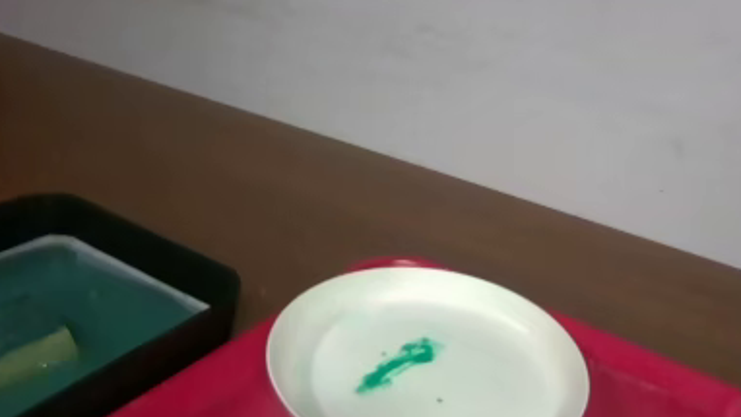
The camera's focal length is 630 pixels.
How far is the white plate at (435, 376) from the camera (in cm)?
36.9
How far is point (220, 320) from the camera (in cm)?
36.8
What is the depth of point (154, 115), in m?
0.725
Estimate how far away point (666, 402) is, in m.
0.401
